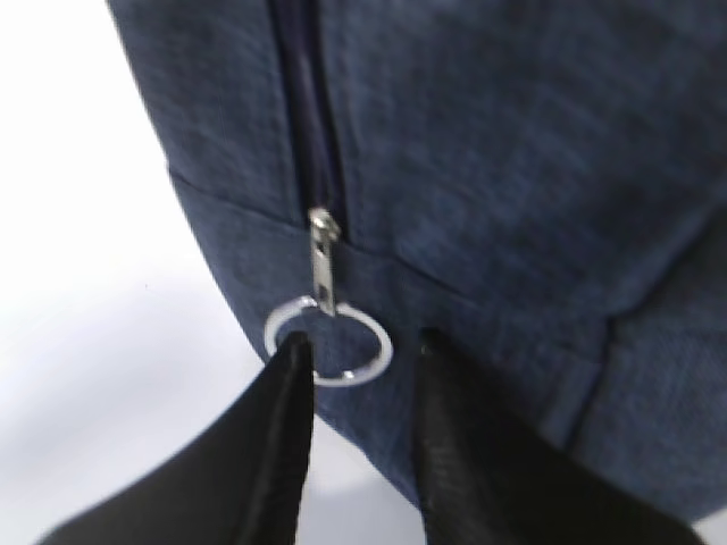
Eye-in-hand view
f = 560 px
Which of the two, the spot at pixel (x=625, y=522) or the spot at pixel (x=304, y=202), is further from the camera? The spot at pixel (x=304, y=202)
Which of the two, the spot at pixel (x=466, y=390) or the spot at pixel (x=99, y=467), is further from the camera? The spot at pixel (x=99, y=467)
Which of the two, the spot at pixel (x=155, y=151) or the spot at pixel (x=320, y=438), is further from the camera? The spot at pixel (x=155, y=151)
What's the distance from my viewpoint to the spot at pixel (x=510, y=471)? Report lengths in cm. 7.0 cm
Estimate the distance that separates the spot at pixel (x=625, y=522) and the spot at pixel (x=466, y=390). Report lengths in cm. 3.6 cm
